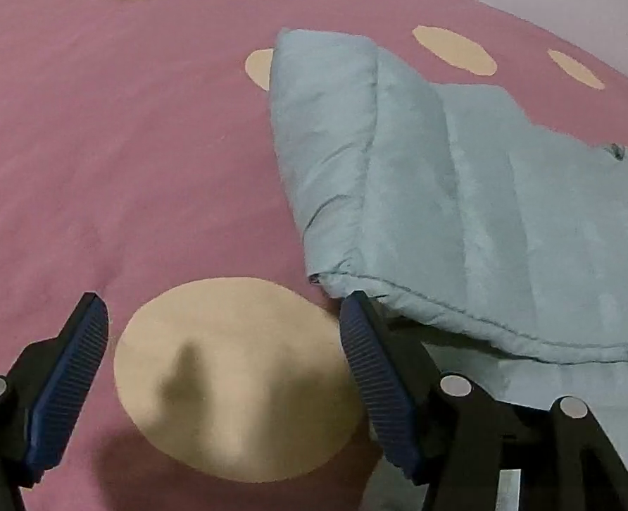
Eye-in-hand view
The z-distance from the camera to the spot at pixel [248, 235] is 22.5 centimetres.
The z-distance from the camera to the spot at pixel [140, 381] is 16.1 centimetres.
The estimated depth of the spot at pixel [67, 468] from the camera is 12.9 centimetres.
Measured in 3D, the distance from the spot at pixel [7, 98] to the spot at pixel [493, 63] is 51.0 centimetres.
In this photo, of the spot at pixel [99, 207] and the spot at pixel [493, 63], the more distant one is the spot at pixel [493, 63].
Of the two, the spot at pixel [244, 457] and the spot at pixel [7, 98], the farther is the spot at pixel [7, 98].
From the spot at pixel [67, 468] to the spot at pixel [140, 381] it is 4.7 centimetres.
